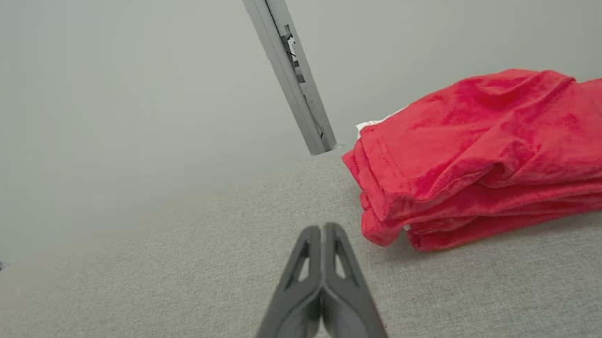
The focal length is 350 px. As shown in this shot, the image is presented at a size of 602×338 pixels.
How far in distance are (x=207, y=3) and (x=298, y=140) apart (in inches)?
12.58

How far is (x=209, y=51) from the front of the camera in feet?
2.432

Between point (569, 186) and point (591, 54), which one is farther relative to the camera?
point (591, 54)

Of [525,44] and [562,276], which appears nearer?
[562,276]

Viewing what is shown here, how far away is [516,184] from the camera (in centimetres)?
22.3

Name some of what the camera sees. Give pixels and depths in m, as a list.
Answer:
- garment (521, 150): 0.218 m

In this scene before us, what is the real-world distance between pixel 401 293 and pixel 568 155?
13.9 centimetres

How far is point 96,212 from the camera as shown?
0.922 metres

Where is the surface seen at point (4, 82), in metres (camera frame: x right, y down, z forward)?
(-0.649, -0.188, 0.787)

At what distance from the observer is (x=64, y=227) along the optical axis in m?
0.954

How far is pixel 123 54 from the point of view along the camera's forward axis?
75.8 cm

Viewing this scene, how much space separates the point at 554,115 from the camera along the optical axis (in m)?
0.243

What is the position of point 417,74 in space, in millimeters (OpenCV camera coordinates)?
(237, -193, 715)

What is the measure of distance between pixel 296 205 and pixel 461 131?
185mm

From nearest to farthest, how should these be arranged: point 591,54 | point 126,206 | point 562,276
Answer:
point 562,276
point 591,54
point 126,206

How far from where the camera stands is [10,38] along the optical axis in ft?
2.460

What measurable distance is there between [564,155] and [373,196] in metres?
0.125

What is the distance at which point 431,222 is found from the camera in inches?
9.17
